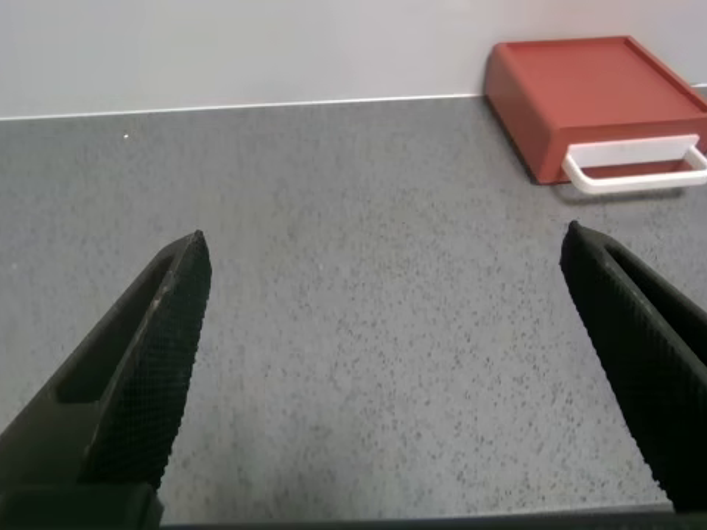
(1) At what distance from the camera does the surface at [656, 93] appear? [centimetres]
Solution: 55.4 centimetres
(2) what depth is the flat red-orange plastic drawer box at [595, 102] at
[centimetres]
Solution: 54.1 centimetres
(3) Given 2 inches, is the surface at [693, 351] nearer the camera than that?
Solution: no
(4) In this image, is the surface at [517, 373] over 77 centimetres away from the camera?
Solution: no
